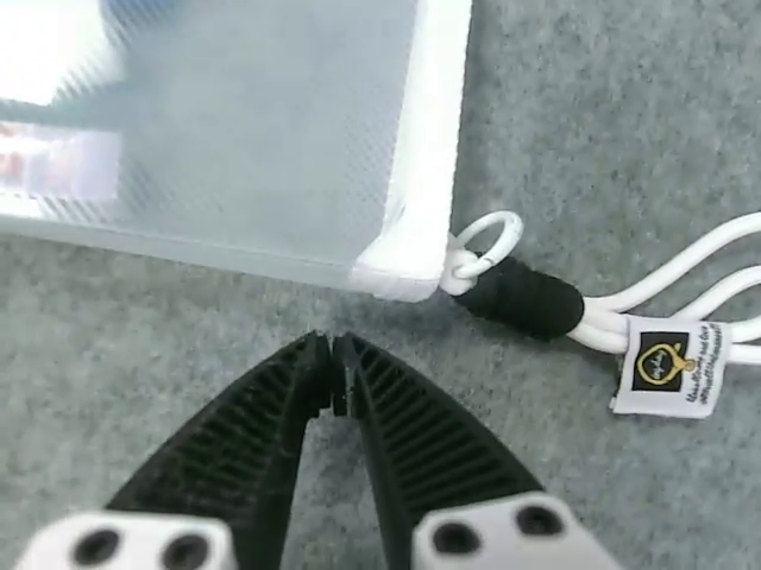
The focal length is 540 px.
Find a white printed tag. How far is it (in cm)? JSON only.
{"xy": [672, 374], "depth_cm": 14.8}
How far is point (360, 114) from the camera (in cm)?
14.0
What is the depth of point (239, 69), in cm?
13.6
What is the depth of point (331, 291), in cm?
13.8
